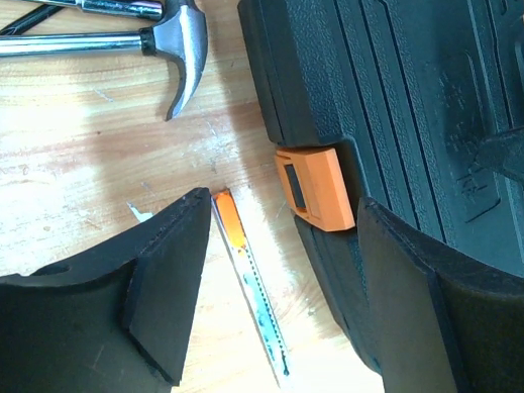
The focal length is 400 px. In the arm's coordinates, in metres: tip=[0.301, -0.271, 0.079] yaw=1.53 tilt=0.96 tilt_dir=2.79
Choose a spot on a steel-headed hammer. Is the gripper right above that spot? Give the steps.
Steel-headed hammer: at (183, 44)
Spot straight below the gripper: (233, 190)
Offset right in the picture ≈ -0.032 m
Offset up in the picture ≈ 0.069 m
Picture right, in the arm's axes = (cos(yaw), sin(yaw)) = (cos(1.53), sin(1.53)) = (0.041, 0.999)
Picture up, in the arm's axes = (-sin(yaw), cos(yaw)) = (-0.999, 0.041)
Move = offset right × picture right + offset up × picture up = -0.032 × (0.041, 0.999) + 0.069 × (-0.999, 0.041) = (-0.070, -0.029) m
New position = tip + move = (0.301, -0.271) + (-0.070, -0.029) = (0.231, -0.300) m
Length of the move = √((-0.070)² + (-0.029)²) = 0.076 m
Lined up (within 0.02 m)? 0.076 ≥ 0.02, so no
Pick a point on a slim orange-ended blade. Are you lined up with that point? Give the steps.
Slim orange-ended blade: at (248, 282)
Spot straight below the gripper: (233, 190)
Offset right in the picture ≈ 0.010 m
Offset up in the picture ≈ -0.050 m
Picture right, in the arm's axes = (cos(yaw), sin(yaw)) = (cos(1.53), sin(1.53)) = (0.041, 0.999)
Picture up, in the arm's axes = (-sin(yaw), cos(yaw)) = (-0.999, 0.041)
Move = offset right × picture right + offset up × picture up = 0.010 × (0.041, 0.999) + (-0.050) × (-0.999, 0.041) = (0.050, 0.008) m
New position = tip + move = (0.301, -0.271) + (0.050, 0.008) = (0.351, -0.263) m
Length of the move = √(0.050² + 0.008²) = 0.051 m
Lined up (within 0.02 m)? 0.051 ≥ 0.02, so no
